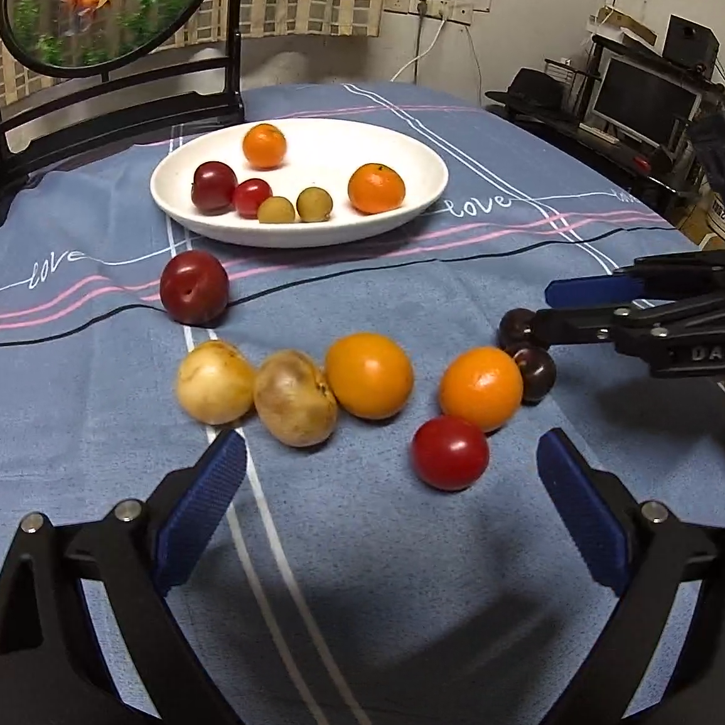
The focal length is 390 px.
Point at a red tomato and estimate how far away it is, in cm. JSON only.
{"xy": [447, 445], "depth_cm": 14.0}
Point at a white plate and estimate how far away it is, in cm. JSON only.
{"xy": [326, 150], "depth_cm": 37.7}
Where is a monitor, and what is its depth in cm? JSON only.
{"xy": [646, 105], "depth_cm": 105.8}
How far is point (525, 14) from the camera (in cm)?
105.9
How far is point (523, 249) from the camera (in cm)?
28.9
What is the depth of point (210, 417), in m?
0.148
